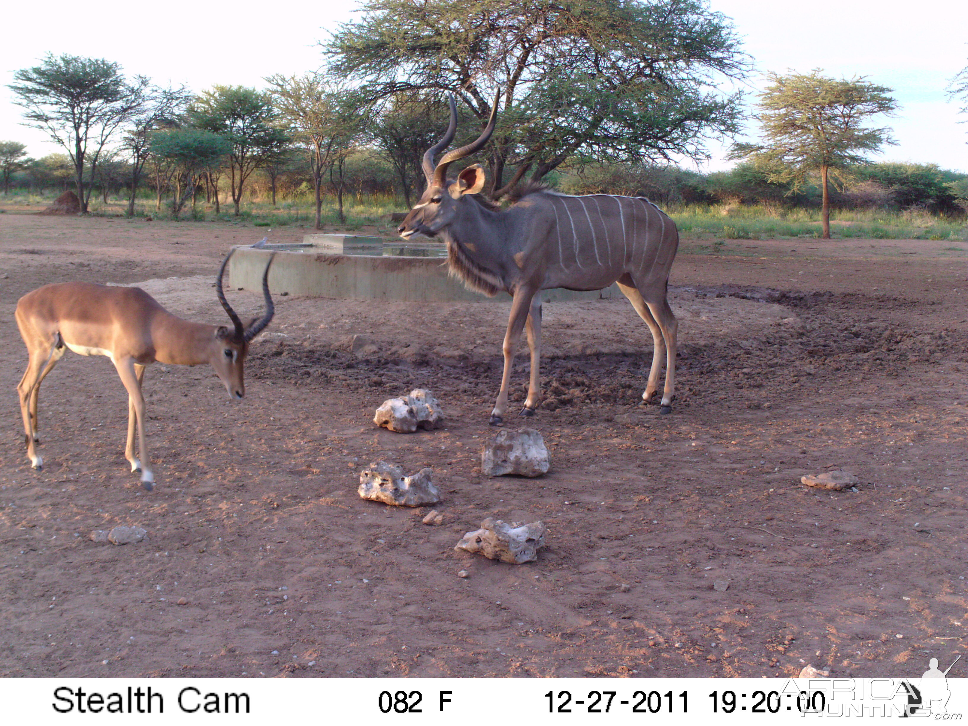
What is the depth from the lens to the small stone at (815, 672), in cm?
272.3
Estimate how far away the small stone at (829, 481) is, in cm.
458.2
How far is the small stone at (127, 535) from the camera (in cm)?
369.1
